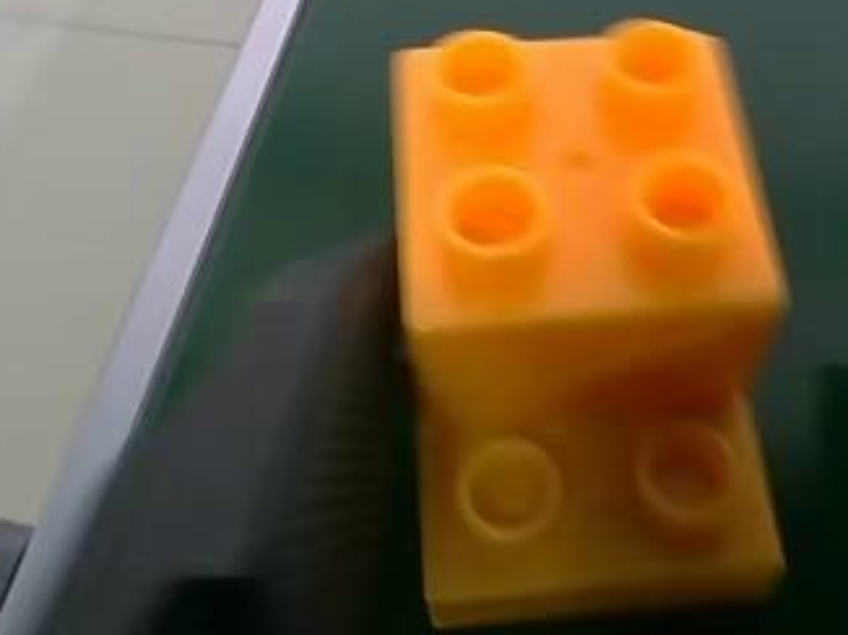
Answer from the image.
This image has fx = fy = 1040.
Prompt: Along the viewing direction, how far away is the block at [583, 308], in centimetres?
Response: The range from the camera to the block at [583, 308] is 8.4 cm.

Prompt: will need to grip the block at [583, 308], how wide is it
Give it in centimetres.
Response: For the block at [583, 308], the width is 3.1 cm.

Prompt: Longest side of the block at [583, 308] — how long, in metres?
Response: The length of the block at [583, 308] is about 0.053 m.

